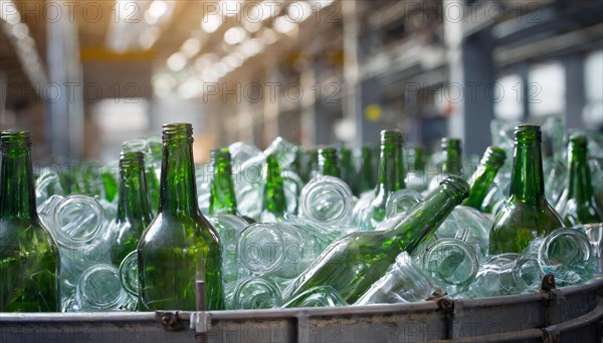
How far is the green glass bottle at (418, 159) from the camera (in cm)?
237.9
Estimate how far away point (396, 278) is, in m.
0.88
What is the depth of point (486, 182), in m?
1.45
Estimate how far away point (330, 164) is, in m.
1.60
